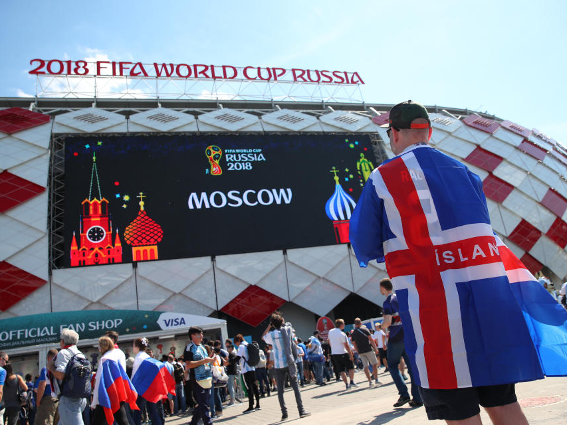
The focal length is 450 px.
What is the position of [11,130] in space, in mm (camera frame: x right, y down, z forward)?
(-12317, -3720, 20434)

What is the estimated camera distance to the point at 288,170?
69.5 feet

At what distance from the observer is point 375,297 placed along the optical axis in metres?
20.8

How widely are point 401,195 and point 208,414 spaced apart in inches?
188

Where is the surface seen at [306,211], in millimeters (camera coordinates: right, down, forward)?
(1024, -46, 20554)

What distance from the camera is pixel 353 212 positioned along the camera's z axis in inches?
82.2

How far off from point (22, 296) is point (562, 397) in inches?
713

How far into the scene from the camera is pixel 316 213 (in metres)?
20.7

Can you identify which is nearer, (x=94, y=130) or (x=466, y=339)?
(x=466, y=339)

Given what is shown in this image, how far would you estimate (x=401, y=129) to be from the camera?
82.3 inches

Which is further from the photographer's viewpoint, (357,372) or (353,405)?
(357,372)

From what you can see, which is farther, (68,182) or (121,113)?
(121,113)

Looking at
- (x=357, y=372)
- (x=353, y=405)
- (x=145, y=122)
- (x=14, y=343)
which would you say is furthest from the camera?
(x=145, y=122)

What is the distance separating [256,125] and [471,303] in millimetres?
22014

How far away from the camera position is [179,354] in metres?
15.7

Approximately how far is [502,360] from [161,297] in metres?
17.9

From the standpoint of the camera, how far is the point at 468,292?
1691 millimetres

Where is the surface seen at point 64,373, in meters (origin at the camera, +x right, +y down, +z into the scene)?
(-2.15, 1.58, 4.43)

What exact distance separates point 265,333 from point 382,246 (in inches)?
228

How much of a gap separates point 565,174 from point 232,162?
65.7ft

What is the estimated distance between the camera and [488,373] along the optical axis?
1.60 meters

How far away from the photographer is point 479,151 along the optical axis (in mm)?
25637

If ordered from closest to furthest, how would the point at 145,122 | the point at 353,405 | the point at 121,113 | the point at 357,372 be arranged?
the point at 353,405 → the point at 357,372 → the point at 145,122 → the point at 121,113
